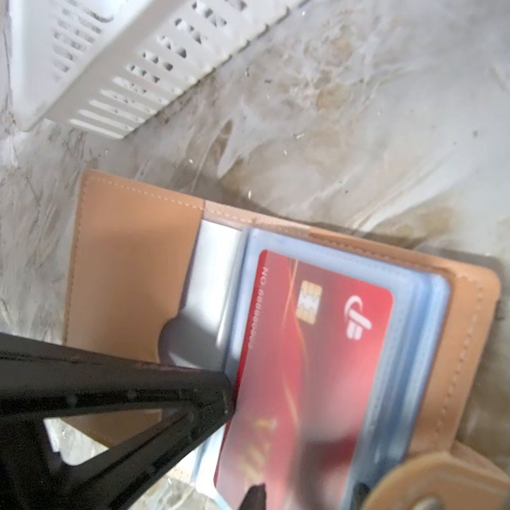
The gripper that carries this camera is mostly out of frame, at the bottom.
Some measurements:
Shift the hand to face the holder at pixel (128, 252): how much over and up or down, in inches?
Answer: 3 left, 2 up
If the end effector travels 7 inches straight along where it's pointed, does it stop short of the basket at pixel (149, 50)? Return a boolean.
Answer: false
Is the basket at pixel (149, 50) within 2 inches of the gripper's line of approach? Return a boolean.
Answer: false
